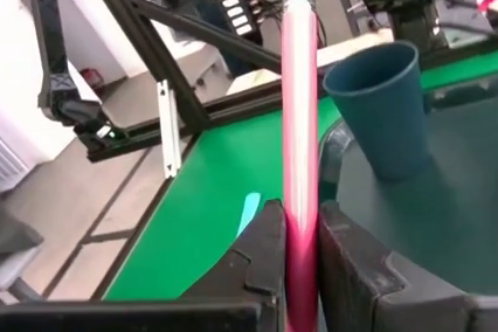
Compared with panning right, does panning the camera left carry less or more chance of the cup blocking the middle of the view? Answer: less
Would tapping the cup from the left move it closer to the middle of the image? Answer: no
